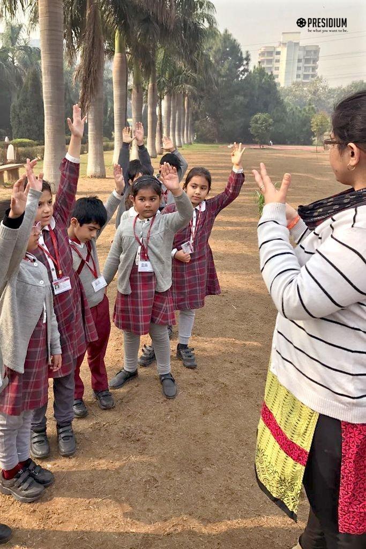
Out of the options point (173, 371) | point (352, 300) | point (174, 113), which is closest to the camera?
point (352, 300)

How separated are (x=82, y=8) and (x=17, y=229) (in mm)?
13635

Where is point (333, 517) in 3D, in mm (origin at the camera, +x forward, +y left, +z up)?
(1451, -499, -804)

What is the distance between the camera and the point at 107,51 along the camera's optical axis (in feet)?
54.9

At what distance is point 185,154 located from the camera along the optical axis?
34938 millimetres

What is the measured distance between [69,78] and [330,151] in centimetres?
6905

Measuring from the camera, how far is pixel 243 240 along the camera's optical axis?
837 cm

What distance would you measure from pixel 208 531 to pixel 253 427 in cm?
96

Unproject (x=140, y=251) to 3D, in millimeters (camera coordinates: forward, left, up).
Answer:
(3131, 307, 167)

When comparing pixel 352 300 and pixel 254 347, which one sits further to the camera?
pixel 254 347

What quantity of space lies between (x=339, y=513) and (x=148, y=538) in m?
1.12

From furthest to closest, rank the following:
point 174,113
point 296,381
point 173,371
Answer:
1. point 174,113
2. point 173,371
3. point 296,381

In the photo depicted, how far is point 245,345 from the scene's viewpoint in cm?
429

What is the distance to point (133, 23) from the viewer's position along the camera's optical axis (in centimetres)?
1420

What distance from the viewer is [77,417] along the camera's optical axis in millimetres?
3090

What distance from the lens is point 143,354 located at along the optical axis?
12.9ft

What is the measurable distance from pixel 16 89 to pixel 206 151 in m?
20.0

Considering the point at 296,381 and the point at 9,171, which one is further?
the point at 9,171

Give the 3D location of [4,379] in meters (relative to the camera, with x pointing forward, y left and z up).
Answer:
(2.14, 0.87, -0.52)

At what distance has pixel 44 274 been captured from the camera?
7.55ft

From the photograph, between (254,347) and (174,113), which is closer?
(254,347)

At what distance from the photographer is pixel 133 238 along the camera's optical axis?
3.13m

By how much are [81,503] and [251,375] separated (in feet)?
6.01
